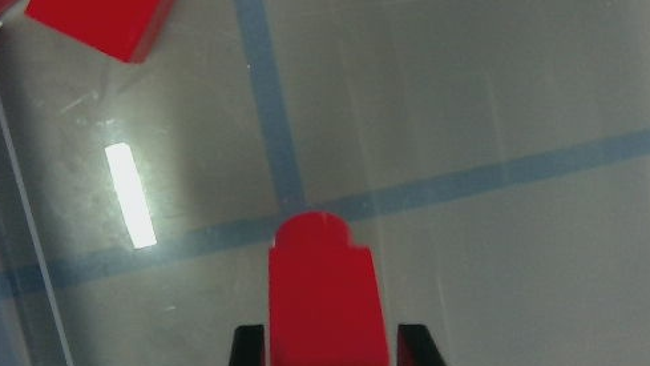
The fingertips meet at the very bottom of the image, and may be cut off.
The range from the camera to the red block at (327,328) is 16cm.
